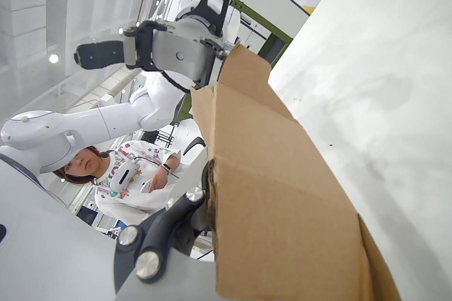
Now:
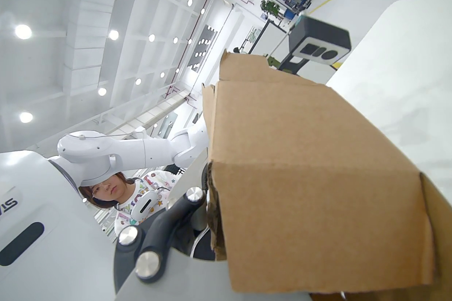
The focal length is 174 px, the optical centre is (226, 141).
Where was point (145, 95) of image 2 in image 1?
hidden
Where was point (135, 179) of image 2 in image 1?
[109, 152]
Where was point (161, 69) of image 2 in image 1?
[118, 24]
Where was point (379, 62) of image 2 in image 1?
[359, 5]
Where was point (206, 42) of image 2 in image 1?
out of view
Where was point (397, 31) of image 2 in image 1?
out of view
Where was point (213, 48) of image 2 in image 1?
out of view
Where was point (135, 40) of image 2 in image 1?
out of view
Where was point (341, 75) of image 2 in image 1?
[318, 21]
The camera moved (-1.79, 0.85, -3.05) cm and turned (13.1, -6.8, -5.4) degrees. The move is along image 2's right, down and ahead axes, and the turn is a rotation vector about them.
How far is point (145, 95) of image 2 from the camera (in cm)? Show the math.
Same point in image 1: hidden, so can't triangulate
Depth by eye ≈ 559.7 cm
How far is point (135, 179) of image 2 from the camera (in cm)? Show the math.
Same point in image 1: (109, 152)
Lens distortion: small
With the camera's turn undone = (109, 152) rotated by (-13.1, 6.8, 5.4) degrees = (131, 181)
Disparity in x = 131 − 135 = -4 px, too small to triangulate
Depth by eye ≈ 87.1 cm
